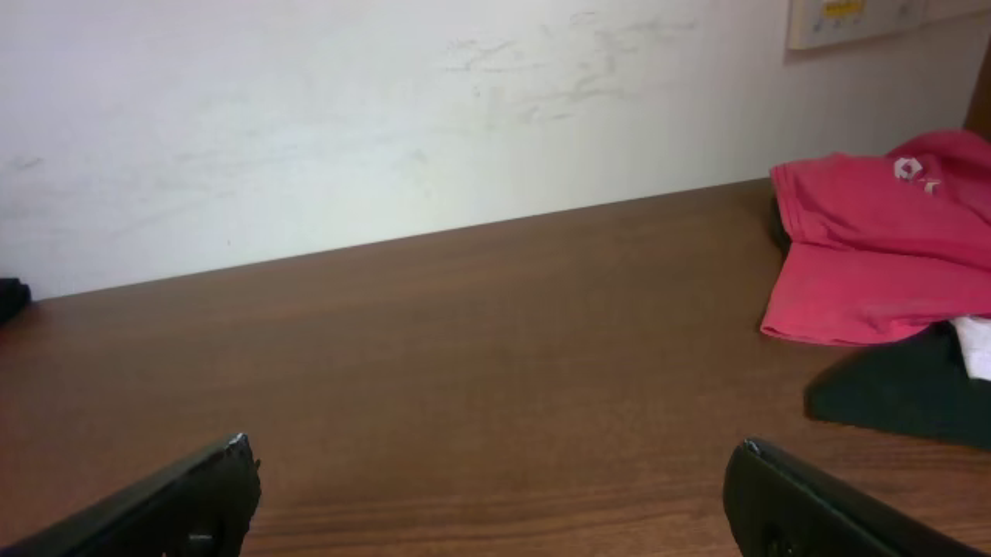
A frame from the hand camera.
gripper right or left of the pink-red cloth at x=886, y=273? left
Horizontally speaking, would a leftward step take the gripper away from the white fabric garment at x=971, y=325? yes
